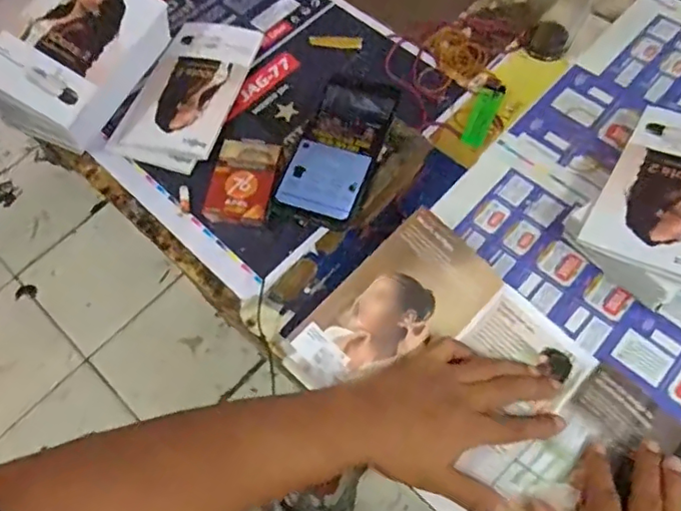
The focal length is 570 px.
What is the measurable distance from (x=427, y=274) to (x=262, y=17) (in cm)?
38.5

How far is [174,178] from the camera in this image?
576 mm

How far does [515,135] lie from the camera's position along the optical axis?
0.576 m

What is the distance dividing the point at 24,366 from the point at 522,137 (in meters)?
1.215

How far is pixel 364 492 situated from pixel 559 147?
0.789 meters

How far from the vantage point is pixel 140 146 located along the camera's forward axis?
0.593 metres

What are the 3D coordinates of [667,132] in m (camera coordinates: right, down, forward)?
(0.303, -0.114, 0.523)

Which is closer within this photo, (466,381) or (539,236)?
(466,381)

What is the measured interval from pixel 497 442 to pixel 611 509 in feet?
0.290

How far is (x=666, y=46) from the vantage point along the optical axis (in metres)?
0.617

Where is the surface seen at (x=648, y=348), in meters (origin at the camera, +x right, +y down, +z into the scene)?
(0.259, 0.078, 0.475)

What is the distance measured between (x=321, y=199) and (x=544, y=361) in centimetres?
23.3

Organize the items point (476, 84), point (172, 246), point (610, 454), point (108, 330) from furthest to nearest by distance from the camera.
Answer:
point (108, 330)
point (476, 84)
point (172, 246)
point (610, 454)

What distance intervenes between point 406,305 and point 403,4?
0.392 m

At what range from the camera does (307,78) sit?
63.0cm

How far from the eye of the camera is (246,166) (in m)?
0.555

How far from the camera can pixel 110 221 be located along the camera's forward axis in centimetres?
143.5

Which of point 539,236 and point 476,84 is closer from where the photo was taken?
point 539,236

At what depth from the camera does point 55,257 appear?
141.1 cm

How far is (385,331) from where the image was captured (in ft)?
1.579

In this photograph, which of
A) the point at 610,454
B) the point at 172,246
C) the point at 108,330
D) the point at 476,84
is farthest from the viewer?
the point at 108,330

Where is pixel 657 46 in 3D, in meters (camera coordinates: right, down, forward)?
(0.346, -0.228, 0.617)
